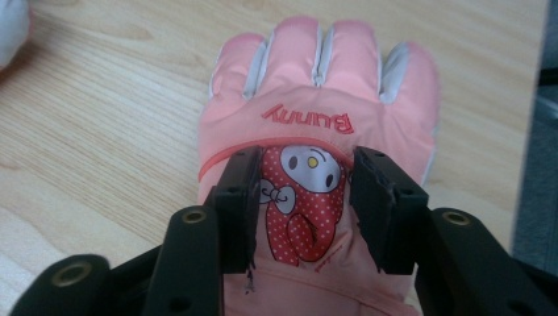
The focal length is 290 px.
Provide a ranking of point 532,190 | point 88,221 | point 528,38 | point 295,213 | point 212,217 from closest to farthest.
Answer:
point 212,217 < point 295,213 < point 88,221 < point 528,38 < point 532,190

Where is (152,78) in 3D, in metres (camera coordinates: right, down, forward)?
(-0.069, -0.043, 0.156)

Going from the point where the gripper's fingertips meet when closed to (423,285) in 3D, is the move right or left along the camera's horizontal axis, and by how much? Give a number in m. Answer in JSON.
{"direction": "right", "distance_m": 0.026}

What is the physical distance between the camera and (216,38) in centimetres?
17.1

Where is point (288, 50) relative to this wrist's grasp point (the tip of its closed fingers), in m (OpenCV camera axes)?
(-0.004, -0.054, 0.015)

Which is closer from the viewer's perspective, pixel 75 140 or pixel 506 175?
pixel 75 140

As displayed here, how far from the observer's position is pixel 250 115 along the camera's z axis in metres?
0.099

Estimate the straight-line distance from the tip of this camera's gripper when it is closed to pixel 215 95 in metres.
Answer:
0.047

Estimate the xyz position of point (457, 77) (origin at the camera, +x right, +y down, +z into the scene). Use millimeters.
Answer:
(115, -52, 182)

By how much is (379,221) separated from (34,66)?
0.184 meters

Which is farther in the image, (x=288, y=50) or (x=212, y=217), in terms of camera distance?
(x=288, y=50)

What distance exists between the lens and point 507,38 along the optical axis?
201mm

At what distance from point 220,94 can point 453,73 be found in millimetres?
155

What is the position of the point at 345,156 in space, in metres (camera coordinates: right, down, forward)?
(0.022, -0.001, 0.093)

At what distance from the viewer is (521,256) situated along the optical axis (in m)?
0.780

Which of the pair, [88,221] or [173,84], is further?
[173,84]

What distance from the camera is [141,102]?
150 millimetres

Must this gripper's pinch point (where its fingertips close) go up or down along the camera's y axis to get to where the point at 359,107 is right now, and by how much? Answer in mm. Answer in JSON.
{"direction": "up", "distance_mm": 24}

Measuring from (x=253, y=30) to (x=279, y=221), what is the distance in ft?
0.436

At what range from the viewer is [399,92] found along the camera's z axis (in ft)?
0.369

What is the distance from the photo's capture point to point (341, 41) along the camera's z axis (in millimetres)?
132

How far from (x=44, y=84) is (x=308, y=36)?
13.8cm

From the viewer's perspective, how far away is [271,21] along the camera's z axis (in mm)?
181

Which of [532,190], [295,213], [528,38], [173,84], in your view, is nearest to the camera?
[295,213]

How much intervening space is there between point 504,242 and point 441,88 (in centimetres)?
9.3

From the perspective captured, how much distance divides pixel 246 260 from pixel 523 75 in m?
0.221

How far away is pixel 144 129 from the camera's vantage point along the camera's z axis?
0.144 metres
